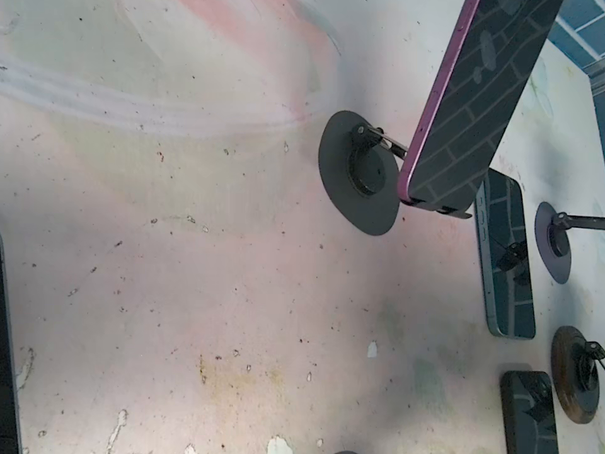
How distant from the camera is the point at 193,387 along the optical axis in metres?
0.195

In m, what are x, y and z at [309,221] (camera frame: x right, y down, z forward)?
(0.002, -0.001, 0.281)

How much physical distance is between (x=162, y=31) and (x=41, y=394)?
0.189 meters

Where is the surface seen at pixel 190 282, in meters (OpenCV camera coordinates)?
(-0.058, 0.028, 0.210)

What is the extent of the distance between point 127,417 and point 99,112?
0.137 m

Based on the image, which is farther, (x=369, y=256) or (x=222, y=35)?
(x=369, y=256)

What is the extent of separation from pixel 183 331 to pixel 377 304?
151mm

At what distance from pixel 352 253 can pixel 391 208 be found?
2.35 inches

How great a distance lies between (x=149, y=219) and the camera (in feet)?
0.674

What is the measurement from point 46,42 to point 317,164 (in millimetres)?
171

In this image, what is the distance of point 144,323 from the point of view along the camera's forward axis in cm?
18.8

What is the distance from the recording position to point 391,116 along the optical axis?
0.377 m

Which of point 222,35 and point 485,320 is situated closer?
point 222,35

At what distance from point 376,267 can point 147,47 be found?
19.6cm

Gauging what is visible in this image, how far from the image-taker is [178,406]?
0.612ft

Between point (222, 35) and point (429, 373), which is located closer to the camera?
point (222, 35)

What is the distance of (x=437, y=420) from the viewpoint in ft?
1.028

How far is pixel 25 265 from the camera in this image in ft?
0.529

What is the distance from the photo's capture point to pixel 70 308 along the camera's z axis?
0.168 metres

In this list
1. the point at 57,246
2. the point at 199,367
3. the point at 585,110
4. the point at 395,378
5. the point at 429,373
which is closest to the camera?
the point at 57,246

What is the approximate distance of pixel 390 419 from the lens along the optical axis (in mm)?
282

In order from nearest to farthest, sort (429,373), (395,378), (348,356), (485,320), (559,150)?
(348,356) → (395,378) → (429,373) → (485,320) → (559,150)

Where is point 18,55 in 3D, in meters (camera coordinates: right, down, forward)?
(-0.128, -0.072, 0.186)
